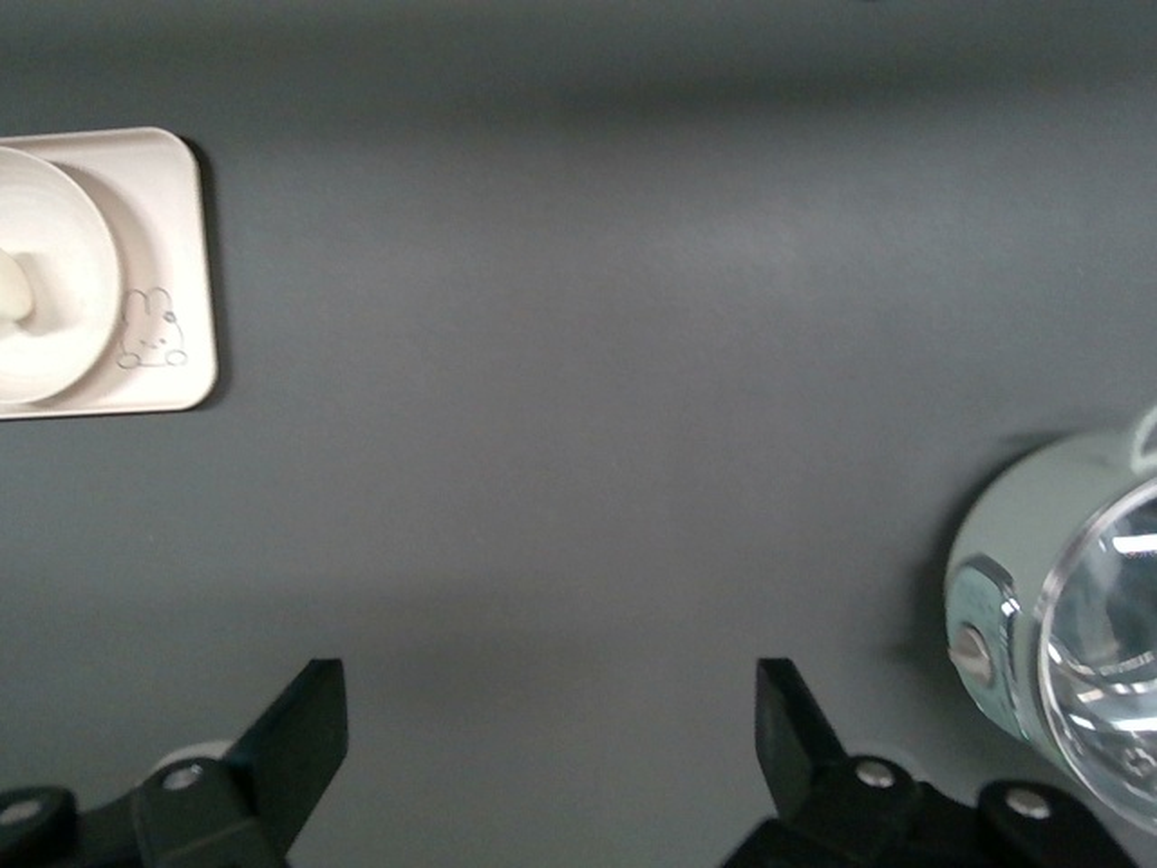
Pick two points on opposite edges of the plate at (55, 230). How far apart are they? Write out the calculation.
True span ≈ 17.7 cm
Edges: (61, 170), (61, 391)
Span in pixels = 391 - 170 = 221 px
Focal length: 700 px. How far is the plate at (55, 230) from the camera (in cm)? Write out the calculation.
Depth = focal length * true span / span in pixels = 700 * 17.7 / 221 = 56.1 cm
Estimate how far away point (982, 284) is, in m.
0.529
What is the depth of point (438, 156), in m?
0.544
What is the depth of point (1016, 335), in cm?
53.1
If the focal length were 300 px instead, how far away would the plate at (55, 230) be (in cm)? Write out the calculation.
Depth = focal length * true span / span in pixels = 300 * 17.7 / 221 = 24.0 cm
